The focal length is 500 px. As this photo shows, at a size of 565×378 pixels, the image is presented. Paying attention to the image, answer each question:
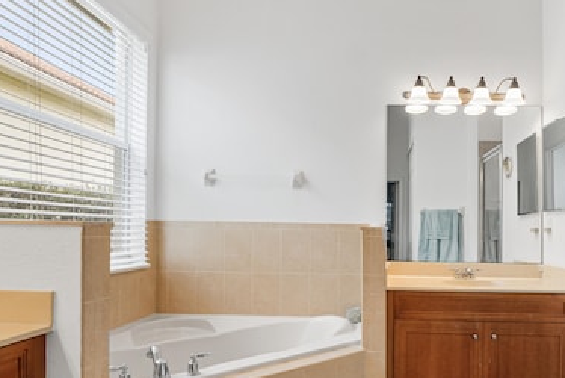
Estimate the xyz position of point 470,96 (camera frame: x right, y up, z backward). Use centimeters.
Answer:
(122, 60, -313)

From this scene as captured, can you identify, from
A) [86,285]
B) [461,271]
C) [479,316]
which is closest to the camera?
[86,285]

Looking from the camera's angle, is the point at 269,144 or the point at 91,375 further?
the point at 269,144

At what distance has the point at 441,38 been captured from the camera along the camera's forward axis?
10.5 feet

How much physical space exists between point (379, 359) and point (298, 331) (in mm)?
718

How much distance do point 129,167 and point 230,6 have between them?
122 cm

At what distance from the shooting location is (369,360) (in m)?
2.45

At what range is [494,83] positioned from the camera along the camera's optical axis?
10.3ft

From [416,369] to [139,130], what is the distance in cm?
220

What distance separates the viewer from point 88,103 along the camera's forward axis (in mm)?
2824

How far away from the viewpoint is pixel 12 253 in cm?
158

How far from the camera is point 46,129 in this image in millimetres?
2499

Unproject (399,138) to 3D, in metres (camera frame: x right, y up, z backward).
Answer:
(0.77, 0.33, -3.20)

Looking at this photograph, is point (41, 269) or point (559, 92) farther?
point (559, 92)

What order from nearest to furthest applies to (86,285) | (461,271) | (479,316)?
(86,285) < (479,316) < (461,271)

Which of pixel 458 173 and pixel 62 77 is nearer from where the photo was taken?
pixel 62 77

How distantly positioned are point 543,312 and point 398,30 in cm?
196

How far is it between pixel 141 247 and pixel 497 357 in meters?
2.20

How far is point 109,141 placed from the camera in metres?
2.98

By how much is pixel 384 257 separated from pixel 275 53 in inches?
63.2

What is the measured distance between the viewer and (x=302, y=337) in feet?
9.91

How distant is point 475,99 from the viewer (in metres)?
3.06

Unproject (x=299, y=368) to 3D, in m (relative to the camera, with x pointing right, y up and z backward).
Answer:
(0.08, -0.80, -2.20)
